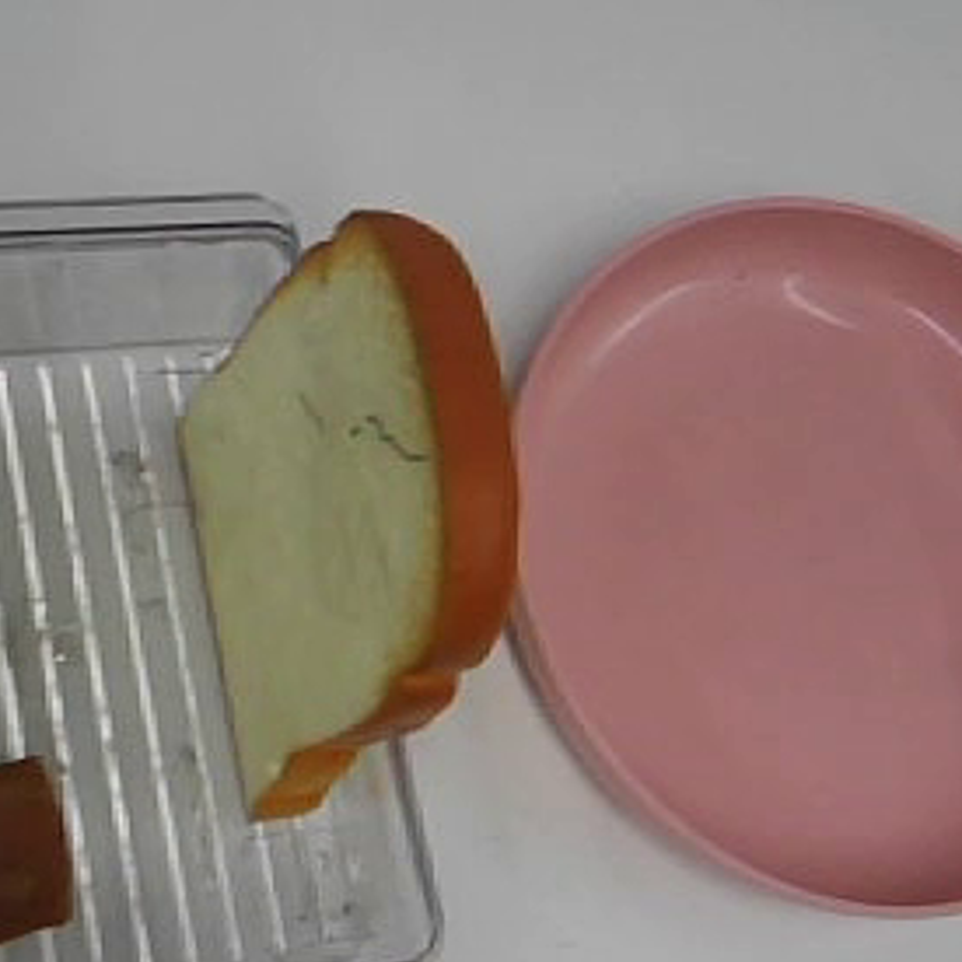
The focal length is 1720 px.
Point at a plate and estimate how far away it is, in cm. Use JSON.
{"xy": [851, 617], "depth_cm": 49.9}
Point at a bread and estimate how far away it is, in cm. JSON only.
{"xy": [348, 449], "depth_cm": 35.9}
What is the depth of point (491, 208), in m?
0.51
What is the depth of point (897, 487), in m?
0.52
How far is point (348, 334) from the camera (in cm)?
35.5
